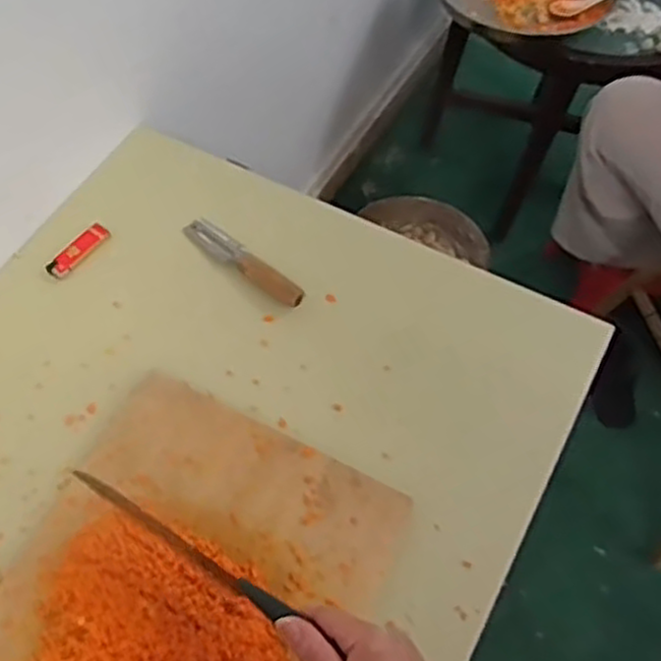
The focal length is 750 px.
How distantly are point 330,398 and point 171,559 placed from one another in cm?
22.0

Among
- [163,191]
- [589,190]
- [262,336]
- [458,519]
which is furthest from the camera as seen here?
[589,190]

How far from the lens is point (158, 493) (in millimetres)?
646

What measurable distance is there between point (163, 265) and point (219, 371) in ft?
0.465

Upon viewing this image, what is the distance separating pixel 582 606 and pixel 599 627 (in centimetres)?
3.8

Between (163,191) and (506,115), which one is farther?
(506,115)

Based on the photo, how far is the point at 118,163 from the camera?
2.821ft

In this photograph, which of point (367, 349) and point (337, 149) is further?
point (337, 149)

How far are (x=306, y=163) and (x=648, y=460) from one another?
86.7 centimetres

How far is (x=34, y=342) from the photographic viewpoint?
0.731 metres

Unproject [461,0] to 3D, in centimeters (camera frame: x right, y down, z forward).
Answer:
(21.2, -57.4, 138.2)

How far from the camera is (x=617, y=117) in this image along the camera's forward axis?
1200mm

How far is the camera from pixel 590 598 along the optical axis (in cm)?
135.6

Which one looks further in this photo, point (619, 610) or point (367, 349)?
point (619, 610)

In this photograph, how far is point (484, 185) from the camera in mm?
1839

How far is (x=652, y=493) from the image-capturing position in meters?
1.501

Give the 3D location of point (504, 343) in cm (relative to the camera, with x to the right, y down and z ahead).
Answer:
(16.4, 1.4, 79.8)

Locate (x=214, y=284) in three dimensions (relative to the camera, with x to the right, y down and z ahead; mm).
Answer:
(-127, -48, 789)

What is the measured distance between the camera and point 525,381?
0.784 meters

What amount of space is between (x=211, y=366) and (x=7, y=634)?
0.309 m

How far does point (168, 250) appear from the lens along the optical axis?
806 millimetres

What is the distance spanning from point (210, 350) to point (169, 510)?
0.587 feet

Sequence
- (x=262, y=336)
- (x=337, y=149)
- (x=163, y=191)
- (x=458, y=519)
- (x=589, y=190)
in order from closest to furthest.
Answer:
(x=458, y=519), (x=262, y=336), (x=163, y=191), (x=589, y=190), (x=337, y=149)
